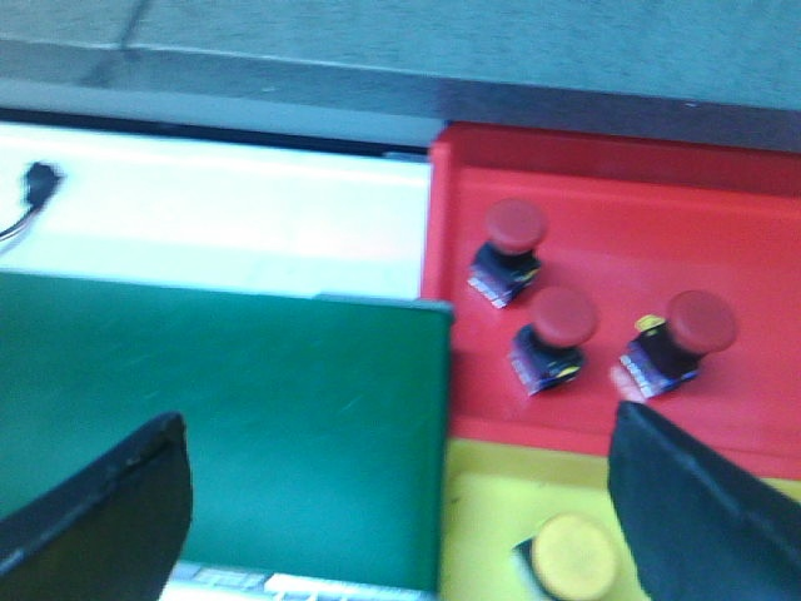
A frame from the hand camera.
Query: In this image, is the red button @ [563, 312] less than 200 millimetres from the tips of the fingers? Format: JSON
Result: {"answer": false}
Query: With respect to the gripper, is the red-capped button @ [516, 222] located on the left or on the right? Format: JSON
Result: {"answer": "right"}
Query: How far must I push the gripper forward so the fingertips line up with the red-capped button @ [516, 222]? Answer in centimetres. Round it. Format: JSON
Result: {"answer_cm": 27}
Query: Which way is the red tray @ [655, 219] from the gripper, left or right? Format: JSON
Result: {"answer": "right"}
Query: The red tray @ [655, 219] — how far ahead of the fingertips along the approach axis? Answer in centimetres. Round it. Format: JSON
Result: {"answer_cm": 36}
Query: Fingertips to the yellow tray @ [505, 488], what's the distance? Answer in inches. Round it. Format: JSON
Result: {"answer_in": 11}
